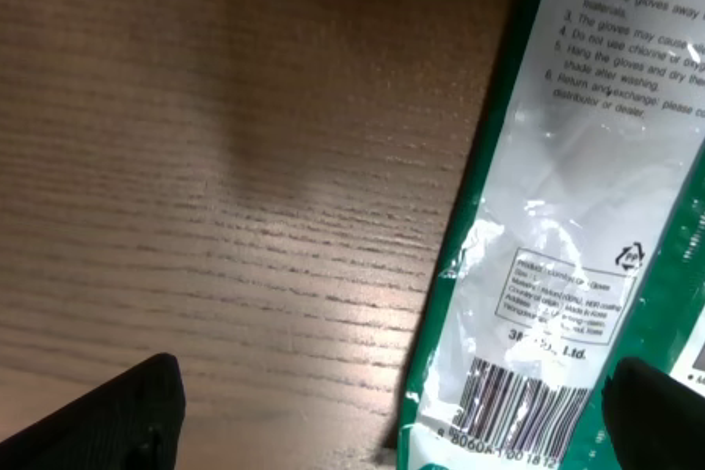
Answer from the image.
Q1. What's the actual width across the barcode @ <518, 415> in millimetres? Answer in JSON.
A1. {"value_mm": 35}

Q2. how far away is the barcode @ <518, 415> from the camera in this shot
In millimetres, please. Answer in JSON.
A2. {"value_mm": 152}

